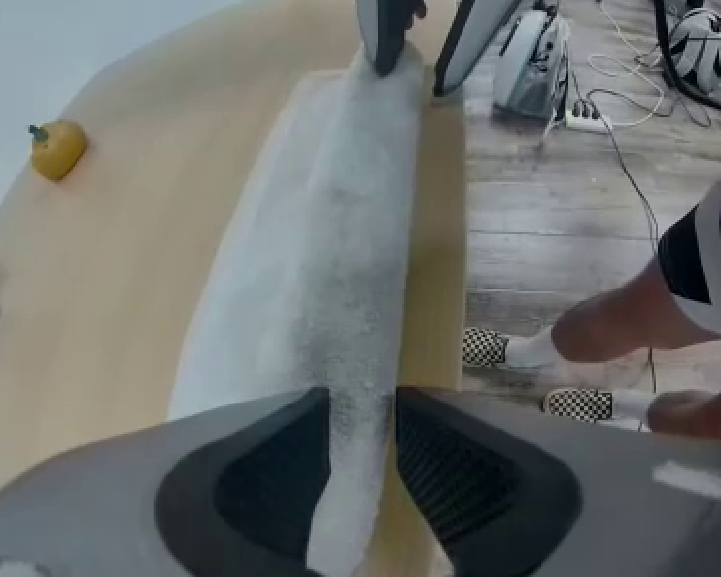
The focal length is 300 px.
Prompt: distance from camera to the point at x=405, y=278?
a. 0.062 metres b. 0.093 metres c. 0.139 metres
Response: c

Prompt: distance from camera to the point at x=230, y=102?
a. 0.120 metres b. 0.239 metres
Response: b

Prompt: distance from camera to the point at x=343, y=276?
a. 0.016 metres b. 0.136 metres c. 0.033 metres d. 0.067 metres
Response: b

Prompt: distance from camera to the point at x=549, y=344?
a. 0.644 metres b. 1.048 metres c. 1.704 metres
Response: a

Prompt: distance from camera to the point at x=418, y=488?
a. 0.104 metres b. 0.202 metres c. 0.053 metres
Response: a

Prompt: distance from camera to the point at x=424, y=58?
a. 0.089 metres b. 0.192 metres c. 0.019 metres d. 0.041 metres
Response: b

